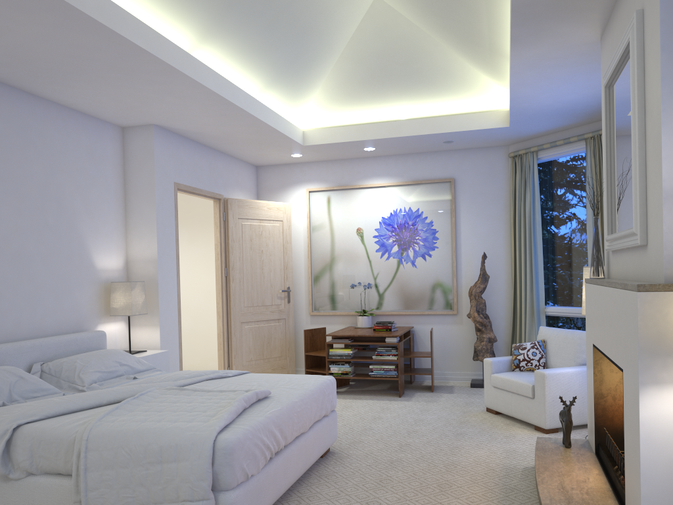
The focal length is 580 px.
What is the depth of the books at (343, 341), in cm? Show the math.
Edges: (331, 340), (353, 340)
Real size ~ 22.2 cm
Size in the image = 353 - 331 = 22 px
Depth = focal length * real size / size in the image = 580 * 22.2 / 22 = 585.3 cm
